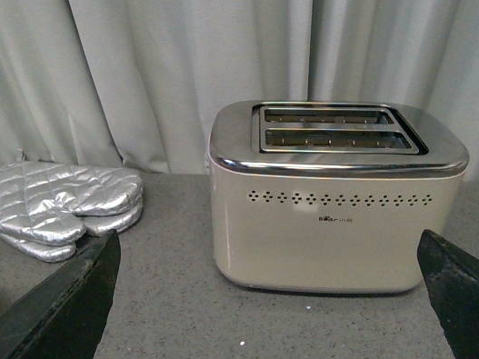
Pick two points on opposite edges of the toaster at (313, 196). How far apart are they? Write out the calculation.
Actual size ≈ 23.2 cm
Endpoints: (211, 195), (453, 199)
Size in pixels = √((453 - 211)² + (199 - 195)²) = 242 px
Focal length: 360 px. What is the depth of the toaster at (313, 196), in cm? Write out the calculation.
Depth = focal length × actual size / size in pixels = 360 × 23.2 / 242 = 34.5 cm
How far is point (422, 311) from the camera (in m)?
0.399
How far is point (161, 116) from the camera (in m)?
0.604
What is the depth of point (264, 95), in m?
0.562
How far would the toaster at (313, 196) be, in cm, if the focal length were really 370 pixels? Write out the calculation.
Depth = focal length × actual size / size in pixels = 370 × 23.2 / 242 = 35.5 cm
